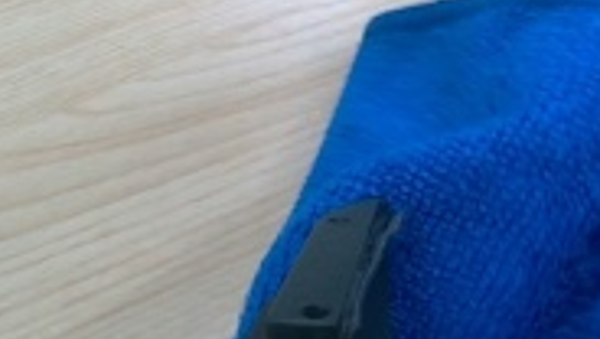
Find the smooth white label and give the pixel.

no smooth white label in this image

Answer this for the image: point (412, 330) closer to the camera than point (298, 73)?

yes

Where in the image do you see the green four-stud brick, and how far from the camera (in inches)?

not in the image

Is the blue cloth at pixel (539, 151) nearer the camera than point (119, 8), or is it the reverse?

the blue cloth at pixel (539, 151)

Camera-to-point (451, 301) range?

4 in

